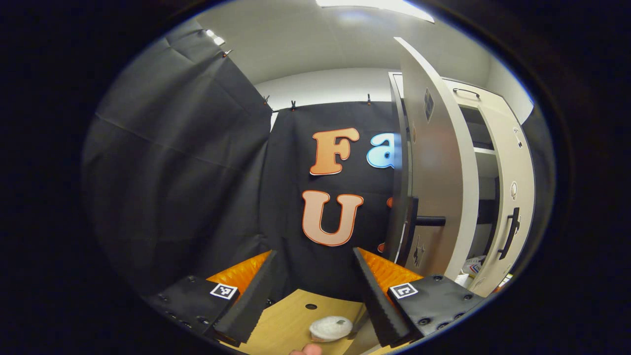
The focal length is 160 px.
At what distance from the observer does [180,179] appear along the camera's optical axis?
404 mm

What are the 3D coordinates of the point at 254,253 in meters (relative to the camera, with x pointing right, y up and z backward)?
(-0.323, -0.442, -0.723)

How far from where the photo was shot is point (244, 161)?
0.749 metres

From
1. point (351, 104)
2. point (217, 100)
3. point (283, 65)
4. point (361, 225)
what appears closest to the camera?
point (217, 100)

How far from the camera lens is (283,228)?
0.860m

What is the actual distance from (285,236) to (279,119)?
2.926ft

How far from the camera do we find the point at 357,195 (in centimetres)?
74.3

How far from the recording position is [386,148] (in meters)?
0.734

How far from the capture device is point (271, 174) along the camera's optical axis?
873 millimetres

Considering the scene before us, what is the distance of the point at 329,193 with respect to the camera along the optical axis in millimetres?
801

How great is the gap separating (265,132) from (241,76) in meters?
0.444

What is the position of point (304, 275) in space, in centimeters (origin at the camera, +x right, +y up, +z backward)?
(-5.8, -63.8, -77.6)

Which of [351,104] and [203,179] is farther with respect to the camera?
[351,104]

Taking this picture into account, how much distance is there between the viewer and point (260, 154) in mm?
859

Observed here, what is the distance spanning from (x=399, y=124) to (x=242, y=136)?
0.710 metres

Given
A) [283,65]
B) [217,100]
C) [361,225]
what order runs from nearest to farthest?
[217,100] → [361,225] → [283,65]

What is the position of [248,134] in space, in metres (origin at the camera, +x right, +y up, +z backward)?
(-0.359, 0.284, -0.772)

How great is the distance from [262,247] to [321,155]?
0.675m

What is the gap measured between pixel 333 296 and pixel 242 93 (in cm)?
138.3

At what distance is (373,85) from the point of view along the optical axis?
111.3 cm

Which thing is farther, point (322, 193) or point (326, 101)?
point (326, 101)

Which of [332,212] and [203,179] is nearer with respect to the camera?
[203,179]

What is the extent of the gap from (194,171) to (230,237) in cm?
39.5
